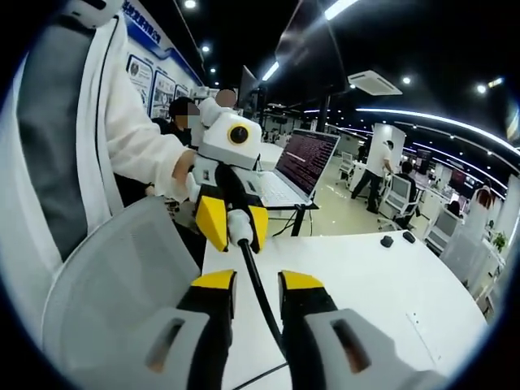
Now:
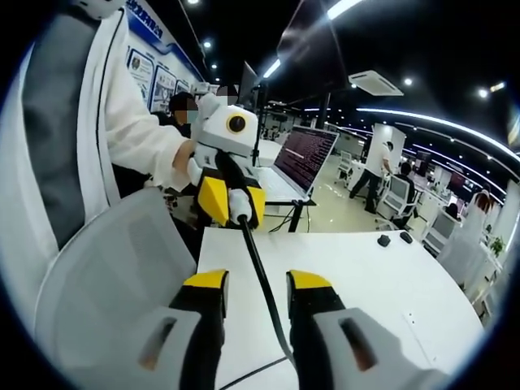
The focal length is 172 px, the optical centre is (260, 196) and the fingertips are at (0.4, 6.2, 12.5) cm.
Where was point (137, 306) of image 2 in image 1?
[141, 312]
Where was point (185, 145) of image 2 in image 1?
[185, 156]
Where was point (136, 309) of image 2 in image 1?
[142, 314]
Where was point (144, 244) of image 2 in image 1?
[147, 251]
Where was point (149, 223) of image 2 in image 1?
[152, 230]
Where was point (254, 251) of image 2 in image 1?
[253, 267]
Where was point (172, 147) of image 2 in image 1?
[172, 157]
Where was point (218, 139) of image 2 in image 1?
[219, 151]
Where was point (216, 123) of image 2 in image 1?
[217, 134]
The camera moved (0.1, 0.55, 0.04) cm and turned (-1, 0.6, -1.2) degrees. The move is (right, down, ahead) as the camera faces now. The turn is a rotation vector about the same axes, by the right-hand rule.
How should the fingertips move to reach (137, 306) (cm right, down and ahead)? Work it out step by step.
Same point in image 1: (141, 312)
Lens distortion: too large to triangulate
Depth by eye: about 18.3 cm
Right of the camera: about -20.1 cm
Down from the camera: about 18.1 cm
Offset = (right, down, depth) - fingertips = (-20.1, 18.1, 18.3) - (0.4, 6.2, 12.5) = (-20.5, 11.9, 5.8) cm
Would the fingertips close on that exact spot? no
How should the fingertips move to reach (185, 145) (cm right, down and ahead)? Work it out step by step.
Same point in image 1: (185, 156)
Lens distortion: small
Without the rotation = (185, 156) rotated by (1, -0.6, 1.2) degrees = (183, 151)
Parallax in y = 151 - 145 = 6 px, too small to triangulate
Depth by eye: about 27.1 cm
Right of the camera: about -13.0 cm
Down from the camera: about -8.9 cm
Offset = (right, down, depth) - fingertips = (-13.0, -8.9, 27.1) - (0.4, 6.2, 12.5) = (-13.4, -15.1, 14.6) cm
Would the fingertips close on that exact spot? no
